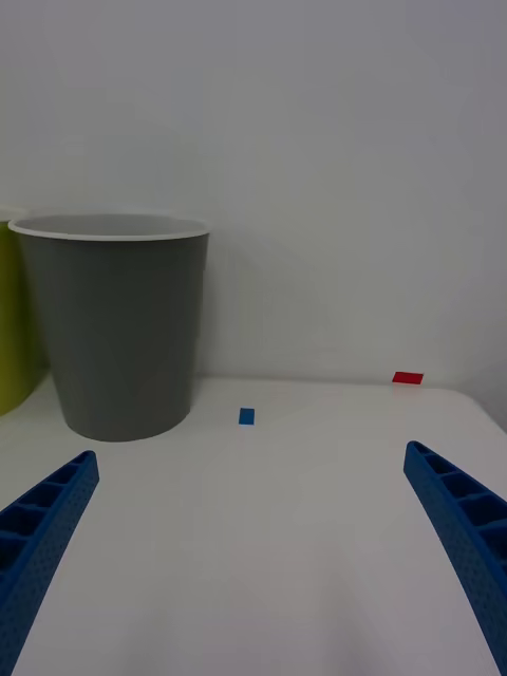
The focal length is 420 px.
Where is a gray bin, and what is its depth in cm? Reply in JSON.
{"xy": [118, 327], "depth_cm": 40.2}
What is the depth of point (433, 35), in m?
0.464
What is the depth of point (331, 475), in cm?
43.2
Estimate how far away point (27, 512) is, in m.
0.113
